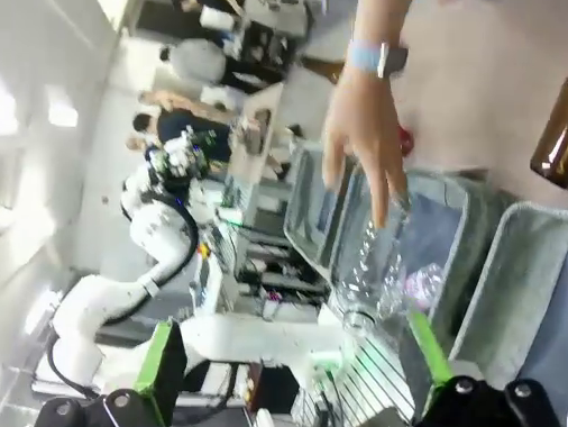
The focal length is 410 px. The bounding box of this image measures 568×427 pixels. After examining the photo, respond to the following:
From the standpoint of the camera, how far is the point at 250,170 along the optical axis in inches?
96.55

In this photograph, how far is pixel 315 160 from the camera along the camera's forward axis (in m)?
0.969

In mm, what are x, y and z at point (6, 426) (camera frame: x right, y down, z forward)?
(-2229, 1702, 2391)

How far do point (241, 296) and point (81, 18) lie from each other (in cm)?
340.9

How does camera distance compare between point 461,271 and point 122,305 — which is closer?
point 461,271

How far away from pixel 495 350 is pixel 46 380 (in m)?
3.741

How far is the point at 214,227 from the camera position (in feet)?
8.498

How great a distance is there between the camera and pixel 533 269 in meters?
0.366

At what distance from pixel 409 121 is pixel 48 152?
3.965 metres

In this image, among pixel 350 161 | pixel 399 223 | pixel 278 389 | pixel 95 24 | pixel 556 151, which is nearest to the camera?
pixel 556 151

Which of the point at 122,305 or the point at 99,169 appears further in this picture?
the point at 99,169

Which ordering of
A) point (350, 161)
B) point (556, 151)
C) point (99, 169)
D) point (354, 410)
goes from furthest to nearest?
point (99, 169), point (354, 410), point (350, 161), point (556, 151)

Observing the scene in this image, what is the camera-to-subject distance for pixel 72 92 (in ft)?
12.999

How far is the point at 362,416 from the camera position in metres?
0.832

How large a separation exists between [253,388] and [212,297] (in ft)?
1.972

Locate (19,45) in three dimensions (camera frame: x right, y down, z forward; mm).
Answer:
(-2030, -1298, 2474)

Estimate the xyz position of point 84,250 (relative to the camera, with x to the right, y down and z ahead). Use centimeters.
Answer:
(-283.7, 51.5, 530.5)

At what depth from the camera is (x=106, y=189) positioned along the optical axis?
206.59 inches

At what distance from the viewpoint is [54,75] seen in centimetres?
333.4

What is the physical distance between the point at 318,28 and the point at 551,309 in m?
3.979

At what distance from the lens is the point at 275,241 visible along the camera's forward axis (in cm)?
247.4

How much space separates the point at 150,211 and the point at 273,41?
402.2 cm

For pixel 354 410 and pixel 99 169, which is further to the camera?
pixel 99 169
